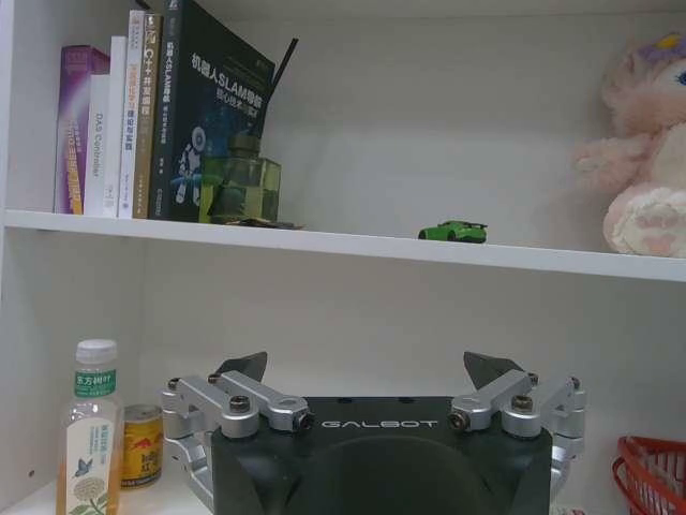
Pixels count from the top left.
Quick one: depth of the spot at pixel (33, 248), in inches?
Depth: 19.3in.
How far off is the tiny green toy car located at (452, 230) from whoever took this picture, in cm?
About 42.0cm from the camera.
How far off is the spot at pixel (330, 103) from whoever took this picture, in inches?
The camera is 24.5in from the spot at pixel (330, 103).
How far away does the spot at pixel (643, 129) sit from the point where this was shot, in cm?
Somewhere near 47.1cm.
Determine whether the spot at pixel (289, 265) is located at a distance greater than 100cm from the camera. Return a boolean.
False
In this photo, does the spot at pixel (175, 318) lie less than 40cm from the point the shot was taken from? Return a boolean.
False
